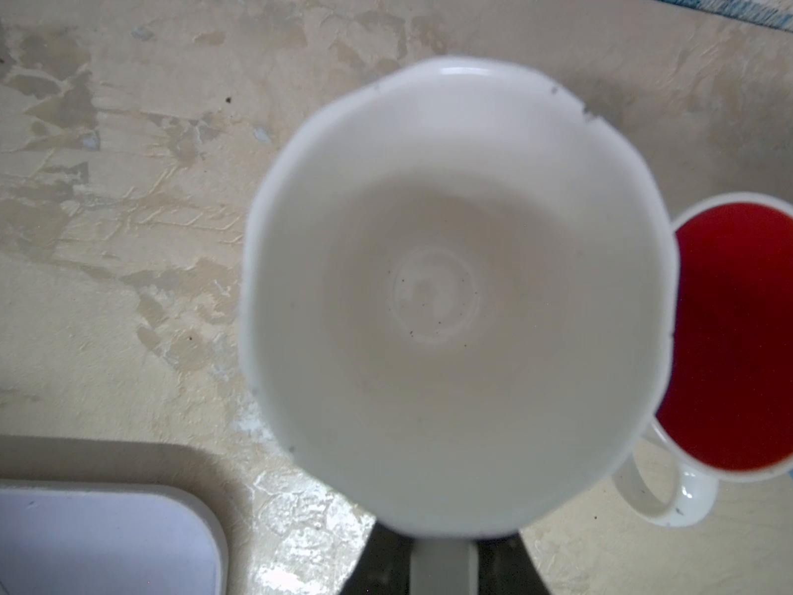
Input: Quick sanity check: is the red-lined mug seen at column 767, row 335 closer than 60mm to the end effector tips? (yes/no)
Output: no
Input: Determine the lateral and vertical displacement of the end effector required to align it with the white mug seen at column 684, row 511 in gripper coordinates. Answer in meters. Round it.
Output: 0.09m right, then 0.03m down
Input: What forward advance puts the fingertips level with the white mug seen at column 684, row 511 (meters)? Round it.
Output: 0.01m
